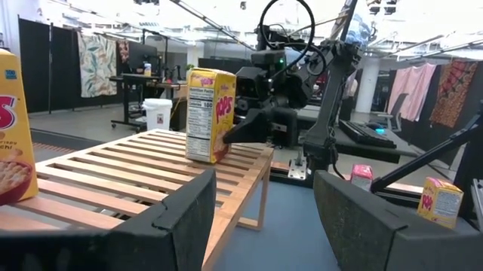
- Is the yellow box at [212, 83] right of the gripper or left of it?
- Left
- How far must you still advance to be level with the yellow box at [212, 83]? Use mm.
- 217 mm
